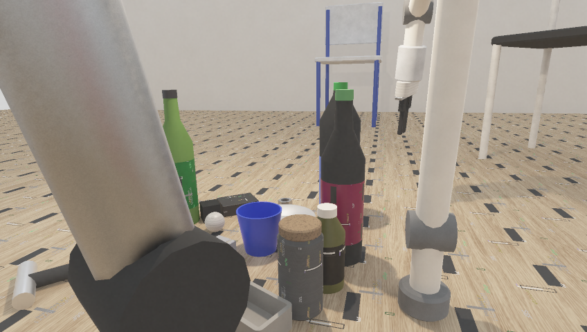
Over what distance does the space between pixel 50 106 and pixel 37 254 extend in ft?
2.015

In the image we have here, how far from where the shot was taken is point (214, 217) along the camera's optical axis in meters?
0.704

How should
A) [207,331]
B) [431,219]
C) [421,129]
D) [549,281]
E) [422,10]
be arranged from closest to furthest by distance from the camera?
[207,331]
[431,219]
[549,281]
[422,10]
[421,129]

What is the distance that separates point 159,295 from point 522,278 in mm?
568

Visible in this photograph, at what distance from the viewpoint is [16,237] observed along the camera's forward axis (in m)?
0.711

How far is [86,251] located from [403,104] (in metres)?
0.708

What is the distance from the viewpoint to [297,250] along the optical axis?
419mm

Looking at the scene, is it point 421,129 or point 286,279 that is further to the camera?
point 421,129

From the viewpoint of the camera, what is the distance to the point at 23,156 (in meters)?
1.504

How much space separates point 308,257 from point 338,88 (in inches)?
15.25

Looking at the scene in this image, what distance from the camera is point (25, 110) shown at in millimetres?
184

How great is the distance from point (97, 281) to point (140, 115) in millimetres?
124

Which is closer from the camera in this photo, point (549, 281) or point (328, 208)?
point (328, 208)

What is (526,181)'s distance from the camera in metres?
1.033

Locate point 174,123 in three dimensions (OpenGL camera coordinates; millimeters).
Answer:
(-255, 91, -708)

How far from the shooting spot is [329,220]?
0.492 meters

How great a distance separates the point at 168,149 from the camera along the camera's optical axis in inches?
9.77

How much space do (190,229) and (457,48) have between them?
1.039ft

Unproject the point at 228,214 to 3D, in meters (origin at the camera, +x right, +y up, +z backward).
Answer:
(-0.158, -0.118, -0.801)

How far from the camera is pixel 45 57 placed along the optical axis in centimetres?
17.3

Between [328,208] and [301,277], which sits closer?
[301,277]

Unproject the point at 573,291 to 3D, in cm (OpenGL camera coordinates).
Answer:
(42.5, -19.1, -50.4)

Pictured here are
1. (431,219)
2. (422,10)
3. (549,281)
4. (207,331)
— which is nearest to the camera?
(207,331)
